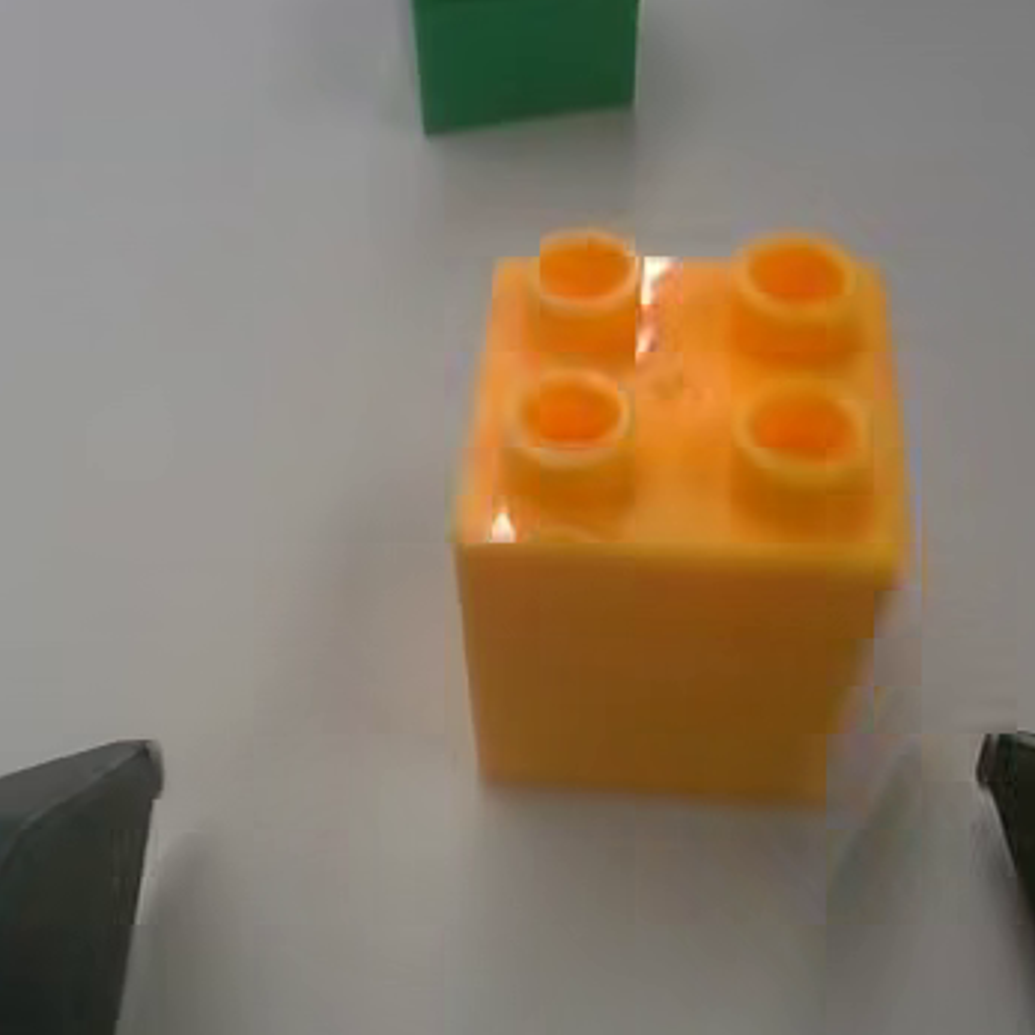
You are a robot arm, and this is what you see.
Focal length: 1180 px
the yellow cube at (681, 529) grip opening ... 3.2 centimetres
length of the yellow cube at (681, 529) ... 4.7 centimetres
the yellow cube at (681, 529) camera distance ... 8.3 centimetres
